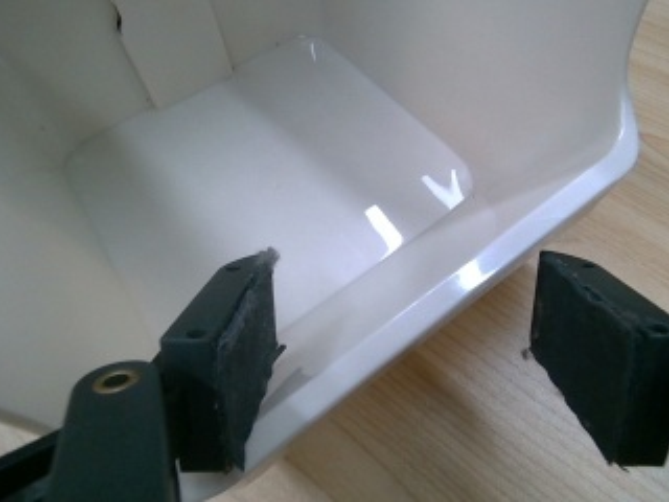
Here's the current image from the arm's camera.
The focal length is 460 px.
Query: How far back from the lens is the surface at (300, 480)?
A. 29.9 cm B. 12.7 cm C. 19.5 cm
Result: B
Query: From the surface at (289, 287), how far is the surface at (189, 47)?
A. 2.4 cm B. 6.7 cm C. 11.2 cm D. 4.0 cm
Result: C
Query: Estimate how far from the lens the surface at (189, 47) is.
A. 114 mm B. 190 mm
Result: B
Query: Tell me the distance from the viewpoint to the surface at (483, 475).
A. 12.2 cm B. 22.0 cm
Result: A
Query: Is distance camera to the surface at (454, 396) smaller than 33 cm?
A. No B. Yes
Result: B
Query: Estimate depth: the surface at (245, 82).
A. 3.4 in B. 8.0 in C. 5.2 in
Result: B
